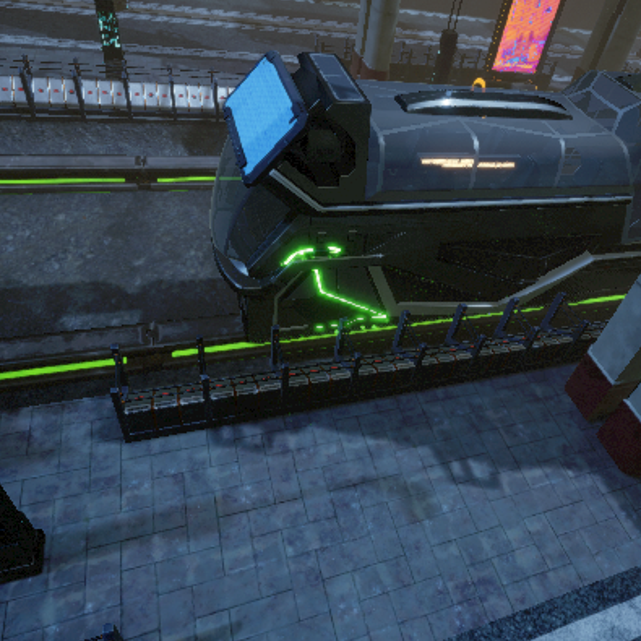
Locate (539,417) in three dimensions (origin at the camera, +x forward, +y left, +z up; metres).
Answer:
(9.52, -4.26, -1.88)

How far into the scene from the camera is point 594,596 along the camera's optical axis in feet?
23.9

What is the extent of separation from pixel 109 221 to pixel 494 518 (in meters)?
11.8

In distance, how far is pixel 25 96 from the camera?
50.9ft

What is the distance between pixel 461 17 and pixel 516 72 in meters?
12.9

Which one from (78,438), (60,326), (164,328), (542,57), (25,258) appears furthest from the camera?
(542,57)

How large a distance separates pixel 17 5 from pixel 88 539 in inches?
860

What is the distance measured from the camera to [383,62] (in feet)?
59.3

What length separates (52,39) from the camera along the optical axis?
1954cm

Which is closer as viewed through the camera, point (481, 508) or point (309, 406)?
point (481, 508)

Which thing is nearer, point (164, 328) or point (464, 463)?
point (464, 463)

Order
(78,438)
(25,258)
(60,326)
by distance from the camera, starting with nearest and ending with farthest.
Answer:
(78,438)
(60,326)
(25,258)

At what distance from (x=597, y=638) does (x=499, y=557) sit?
5.45ft

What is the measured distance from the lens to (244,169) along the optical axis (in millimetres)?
7738

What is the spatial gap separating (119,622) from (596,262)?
10522mm

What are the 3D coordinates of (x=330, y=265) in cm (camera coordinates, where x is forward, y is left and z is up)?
(882, -23, 93)

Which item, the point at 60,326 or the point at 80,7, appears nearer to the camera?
the point at 60,326

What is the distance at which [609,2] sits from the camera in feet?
65.6

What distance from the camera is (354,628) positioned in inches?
272

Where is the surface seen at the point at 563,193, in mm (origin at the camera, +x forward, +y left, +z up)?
(9047, -4548, 2350)

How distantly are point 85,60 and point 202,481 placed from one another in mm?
16316

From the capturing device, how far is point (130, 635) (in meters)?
6.82

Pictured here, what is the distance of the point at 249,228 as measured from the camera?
30.7 ft
